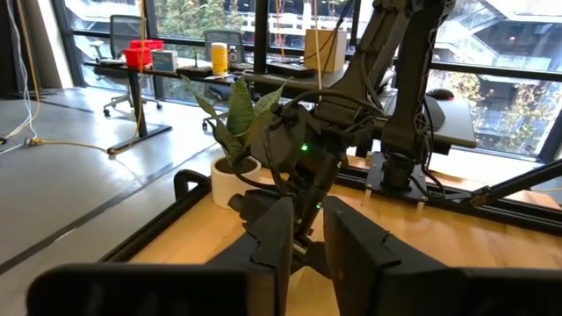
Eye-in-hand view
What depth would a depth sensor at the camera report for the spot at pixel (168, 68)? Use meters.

Around 2.11 meters.

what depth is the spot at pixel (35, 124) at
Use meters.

Around 3.12 meters.

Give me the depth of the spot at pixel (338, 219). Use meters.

Around 0.08 meters.

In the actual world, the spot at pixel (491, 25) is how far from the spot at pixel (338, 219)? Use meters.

Around 3.58 meters.

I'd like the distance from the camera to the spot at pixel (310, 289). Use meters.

Around 0.39 meters.

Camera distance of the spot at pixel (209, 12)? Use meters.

Around 3.39 meters.

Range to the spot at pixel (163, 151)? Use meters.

Around 2.78 meters.

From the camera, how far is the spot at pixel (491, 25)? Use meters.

Around 2.73 meters.

